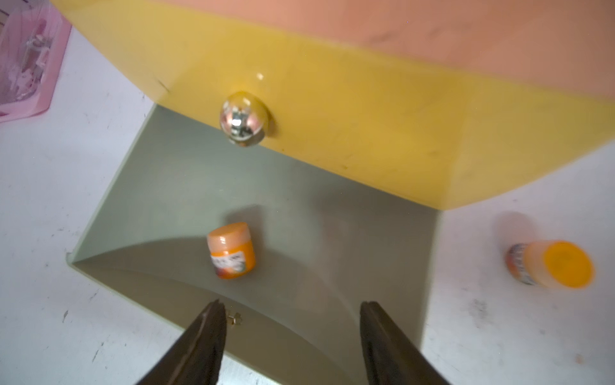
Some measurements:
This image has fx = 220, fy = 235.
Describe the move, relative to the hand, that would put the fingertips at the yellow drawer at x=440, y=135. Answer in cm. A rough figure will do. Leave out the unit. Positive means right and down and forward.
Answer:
4, -7, 0
